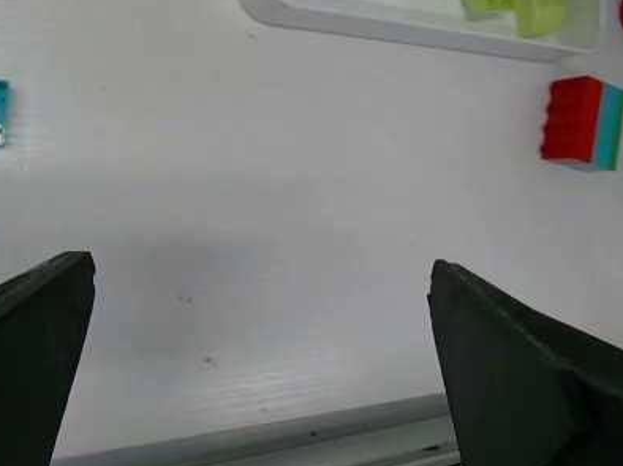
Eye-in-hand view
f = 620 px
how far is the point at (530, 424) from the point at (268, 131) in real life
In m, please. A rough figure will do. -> Roughly 0.30 m
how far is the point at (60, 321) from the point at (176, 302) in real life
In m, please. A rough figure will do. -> Roughly 0.23 m
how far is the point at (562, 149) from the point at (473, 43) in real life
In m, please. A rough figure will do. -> Roughly 0.11 m
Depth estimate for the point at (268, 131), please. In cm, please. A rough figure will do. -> Roughly 37 cm
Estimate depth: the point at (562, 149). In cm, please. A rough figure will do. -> Roughly 47 cm
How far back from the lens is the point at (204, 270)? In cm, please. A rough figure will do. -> Roughly 36 cm
